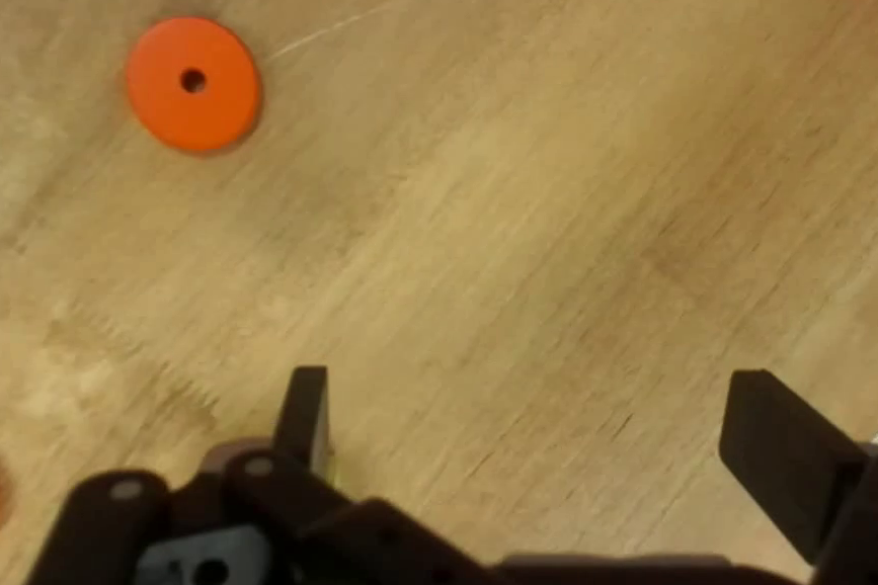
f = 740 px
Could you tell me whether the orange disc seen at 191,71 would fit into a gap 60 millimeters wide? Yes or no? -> yes
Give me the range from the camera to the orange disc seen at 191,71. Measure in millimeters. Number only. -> 211
